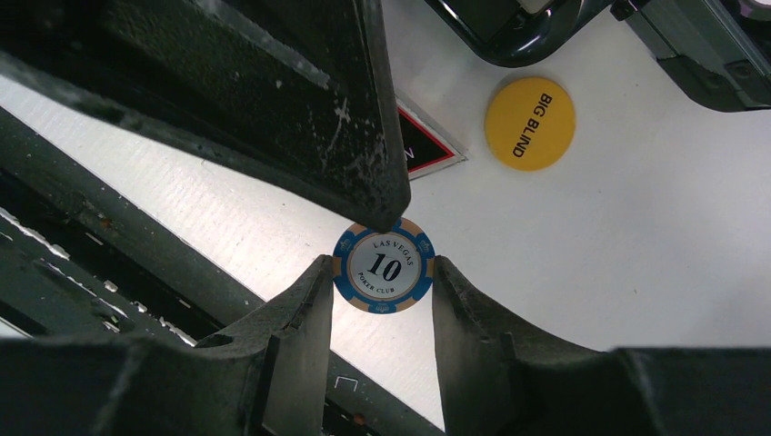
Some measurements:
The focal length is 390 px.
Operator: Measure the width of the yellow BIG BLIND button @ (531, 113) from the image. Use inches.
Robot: Somewhere near 1.9 inches.
